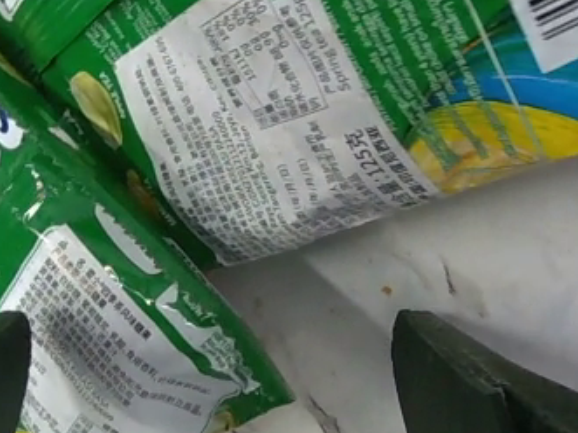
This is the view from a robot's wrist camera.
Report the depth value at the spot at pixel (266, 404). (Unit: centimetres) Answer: 13.4 centimetres
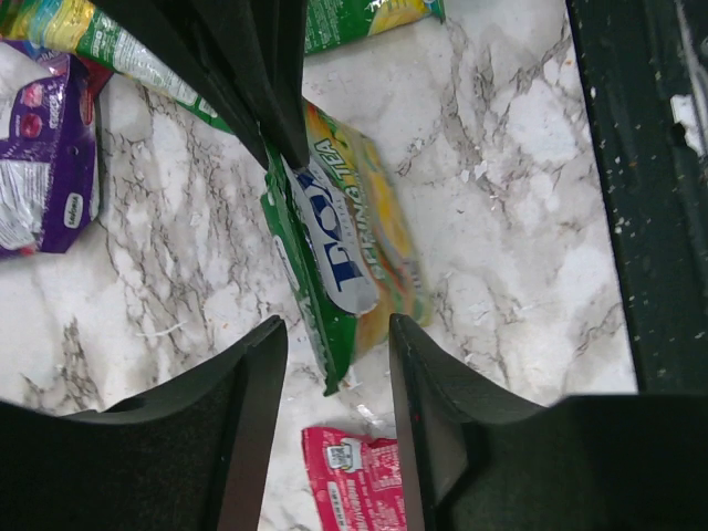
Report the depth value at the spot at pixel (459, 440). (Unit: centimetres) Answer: 5.0 centimetres
